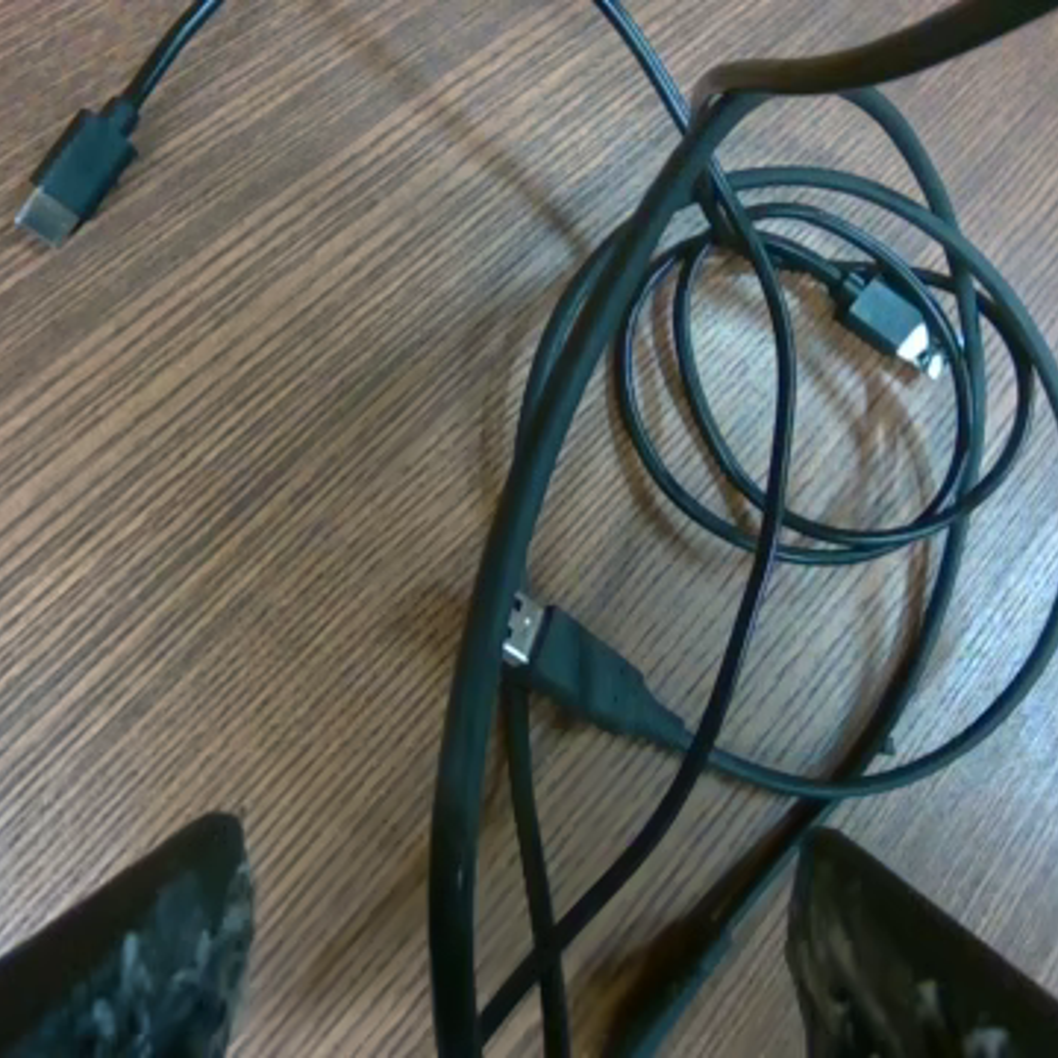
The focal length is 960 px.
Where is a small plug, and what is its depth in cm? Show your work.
Pixel: (92, 157)
Endpoints: (35, 233), (127, 103)
Size in the image = √((127 − 35)² + (233 − 103)²) = 159 px
Actual size ≈ 2.9 cm
Distance from the camera = focal length × actual size ÷ size in the image = 960 × 2.9 ÷ 159 = 17.5 cm
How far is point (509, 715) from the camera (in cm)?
17.9
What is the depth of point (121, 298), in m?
0.17
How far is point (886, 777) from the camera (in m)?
0.20
